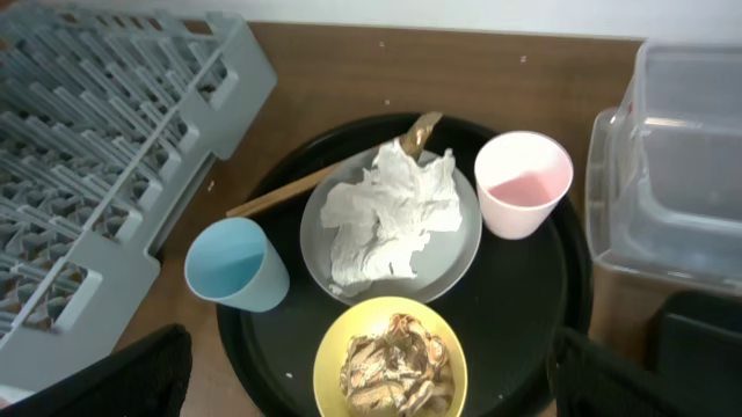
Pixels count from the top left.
Question: To drag the yellow bowl seen at <364, 320> across to the pink cup seen at <524, 172>, does it go up or down in the image?
Answer: Up

Question: Left or right: which way does the yellow bowl seen at <364, 320> travel to reach the black tray seen at <522, 294> in this shot?
Answer: Right

Question: Where is the plate seen at <442, 262> vertically in the frame compared to the pink cup seen at <524, 172>, up or down?
Answer: Down

Question: Does the pink cup seen at <524, 172> have to shift right or left so it's in the horizontal middle of the photo?
Answer: Left

Question: For the gripper to distance itself from the plate seen at <442, 262>, does it need to move left or right?
Answer: Left

Question: Measured from the pink cup seen at <524, 172>, is the black tray seen at <522, 294> up or down in the camera frame?
Answer: Down

